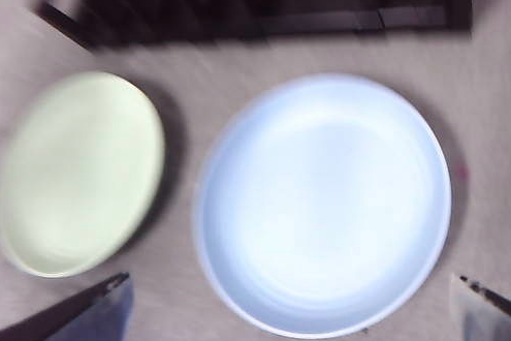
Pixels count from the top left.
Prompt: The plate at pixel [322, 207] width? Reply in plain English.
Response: Best guess: 20.3 cm.

